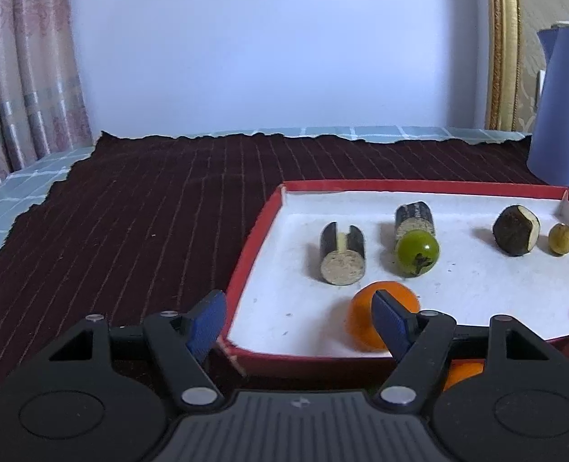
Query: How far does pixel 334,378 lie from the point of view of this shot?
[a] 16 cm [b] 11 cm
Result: a
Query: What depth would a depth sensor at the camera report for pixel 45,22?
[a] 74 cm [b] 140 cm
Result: a
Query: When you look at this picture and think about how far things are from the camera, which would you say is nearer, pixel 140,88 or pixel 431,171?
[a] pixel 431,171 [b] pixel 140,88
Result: a
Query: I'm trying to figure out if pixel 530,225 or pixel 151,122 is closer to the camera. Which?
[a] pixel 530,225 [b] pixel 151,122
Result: a
